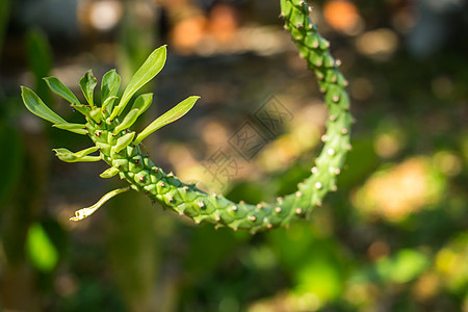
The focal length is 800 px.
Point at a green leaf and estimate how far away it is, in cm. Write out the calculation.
Position in the image: (141, 77)
Endpoints: (110, 118), (165, 48)
Apparent size = sqrt((165 - 110)**2 + (118 - 48)**2) = 89 px
Actual size ~ 4.7 cm
Depth = focal length * actual size / apparent size = 800 * 4.7 / 89 = 42.2 cm
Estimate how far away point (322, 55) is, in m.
0.533
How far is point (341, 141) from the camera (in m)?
0.564
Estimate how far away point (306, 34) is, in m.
0.519
